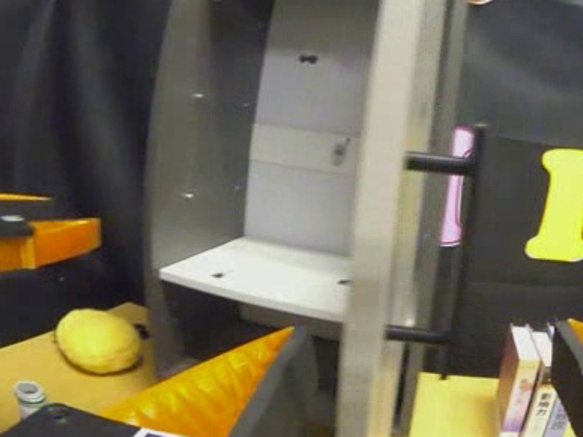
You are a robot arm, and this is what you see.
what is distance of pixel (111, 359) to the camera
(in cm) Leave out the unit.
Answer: 81.5
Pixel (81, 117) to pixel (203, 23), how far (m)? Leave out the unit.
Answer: 0.595
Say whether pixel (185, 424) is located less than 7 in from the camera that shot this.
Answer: Yes.
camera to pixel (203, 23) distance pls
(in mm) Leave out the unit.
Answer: 612
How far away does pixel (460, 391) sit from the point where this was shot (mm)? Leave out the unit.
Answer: 923
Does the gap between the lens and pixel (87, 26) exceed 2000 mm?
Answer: No.
